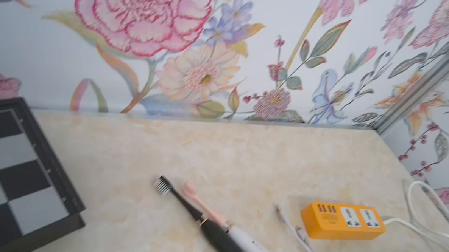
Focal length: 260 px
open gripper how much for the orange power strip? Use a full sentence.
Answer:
From the image, the width of the orange power strip is estimated at 57 mm.
